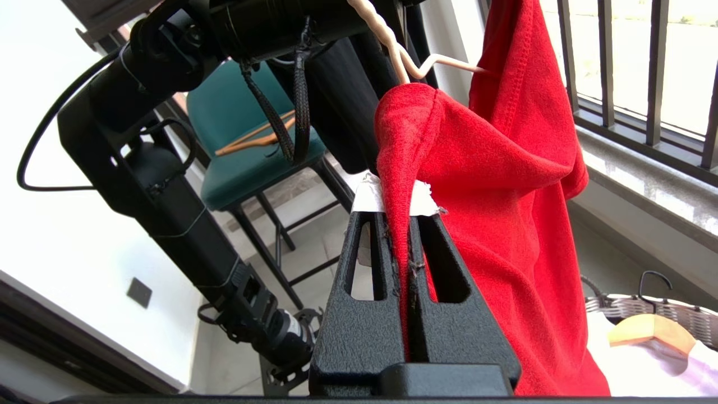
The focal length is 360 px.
**Question:** depth from camera for the spot at (666, 184)
1. 1.7m
2. 1.2m
3. 0.8m
4. 2.5m
**Answer:** 3

**Question:** How far from the camera would you say the basket seen at (644, 307) is?
1. 1.2m
2. 0.6m
3. 2.5m
4. 0.3m
**Answer:** 2

**Question:** What distance separates the spot at (127, 373) from the basket seen at (644, 307)?
1. 1.9m
2. 1.4m
**Answer:** 2

**Question:** Report the depth value at the spot at (127, 373).
1. 0.7m
2. 1.1m
**Answer:** 2

**Question:** I'm trying to figure out if the spot at (313, 240) or the spot at (216, 168) is closer to the camera. Which?
1. the spot at (313, 240)
2. the spot at (216, 168)
**Answer:** 2

**Question:** is the spot at (617, 291) nearer to camera compared to the spot at (288, 250)
1. No
2. Yes
**Answer:** 2

**Question:** What's the 3D distance the spot at (288, 250) to the spot at (617, 291)?
1. 0.8m
2. 1.3m
**Answer:** 2

**Question:** What's the depth to the spot at (52, 61)?
1. 2.8m
2. 1.4m
**Answer:** 2

